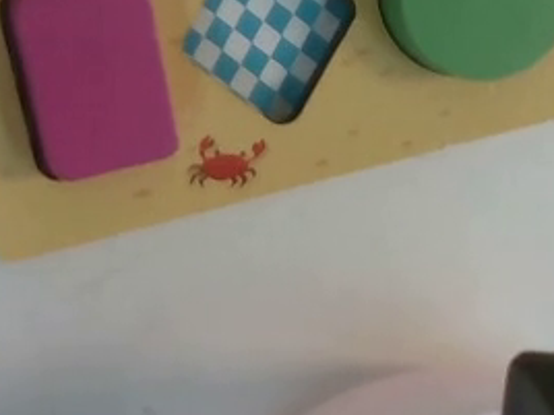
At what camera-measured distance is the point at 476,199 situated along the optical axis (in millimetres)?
252

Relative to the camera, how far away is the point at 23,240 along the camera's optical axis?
215 mm

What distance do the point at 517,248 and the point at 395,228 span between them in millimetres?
26

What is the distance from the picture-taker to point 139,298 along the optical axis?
9.32 inches

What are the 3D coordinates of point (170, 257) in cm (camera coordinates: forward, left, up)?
(23.7, 2.0, -0.9)

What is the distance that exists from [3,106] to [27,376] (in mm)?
56

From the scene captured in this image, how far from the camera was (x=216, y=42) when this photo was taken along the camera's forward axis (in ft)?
0.717

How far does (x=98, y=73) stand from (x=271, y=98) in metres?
0.034

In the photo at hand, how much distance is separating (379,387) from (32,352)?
0.068 m

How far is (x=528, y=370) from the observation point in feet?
0.379

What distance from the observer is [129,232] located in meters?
0.234

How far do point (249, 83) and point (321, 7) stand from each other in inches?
0.73

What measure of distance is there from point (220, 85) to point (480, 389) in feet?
0.257

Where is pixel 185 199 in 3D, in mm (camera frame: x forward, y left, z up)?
(224, 16, 1)

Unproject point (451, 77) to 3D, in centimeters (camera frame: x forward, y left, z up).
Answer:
(23.2, -3.1, 2.4)

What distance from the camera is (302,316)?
247mm

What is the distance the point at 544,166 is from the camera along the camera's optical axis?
254 millimetres

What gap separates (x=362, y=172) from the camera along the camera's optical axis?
243 mm
